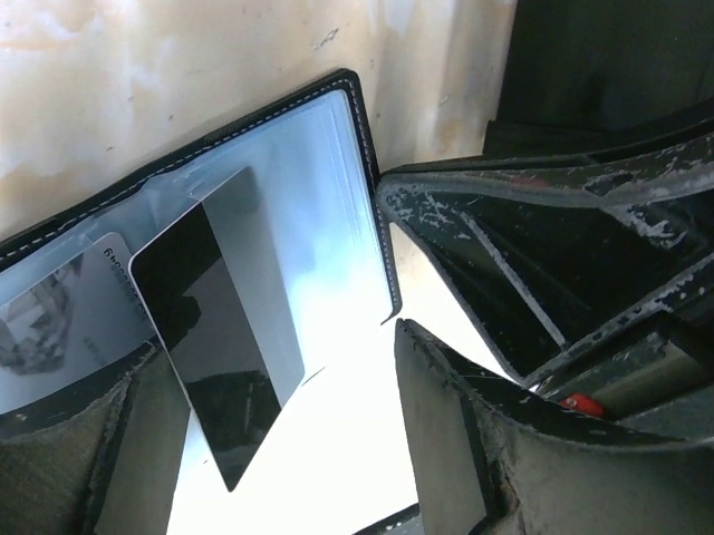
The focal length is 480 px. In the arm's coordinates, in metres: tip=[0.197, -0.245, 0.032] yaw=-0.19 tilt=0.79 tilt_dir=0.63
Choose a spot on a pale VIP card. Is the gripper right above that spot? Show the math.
Pale VIP card: pixel (71, 326)
Spot straight below the gripper: (271, 314)
Error right in the image: about -0.060 m
Error up in the image: about 0.010 m, ignoring height (the point only appears below the landing spot because of the viewpoint)
Image right, in the arm's axes = (cos(yaw), sin(yaw)) = (cos(-0.19), sin(-0.19)) = (0.982, -0.189)
Image up, in the arm's axes = (-sin(yaw), cos(yaw)) = (0.189, 0.982)
Move = error right * image right + error up * image up = -0.060 * (0.982, -0.189) + 0.010 * (0.189, 0.982) = (-0.057, 0.021) m
Goal = tip + move = (0.197, -0.245) + (-0.057, 0.021) = (0.140, -0.224) m
Distance to move = sqrt((-0.057)^2 + 0.021^2) = 0.061 m
Lined up (within 0.02 m)? 0.061 >= 0.02, so no
